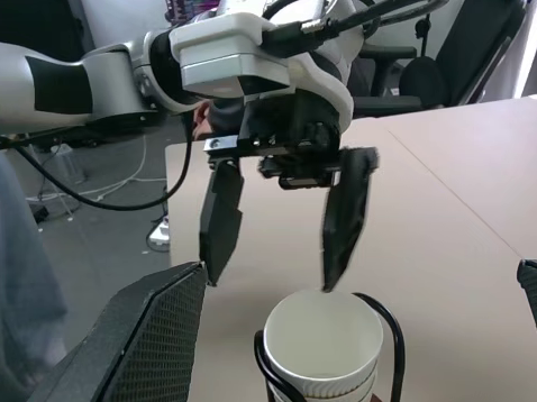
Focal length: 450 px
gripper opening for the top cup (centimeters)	7
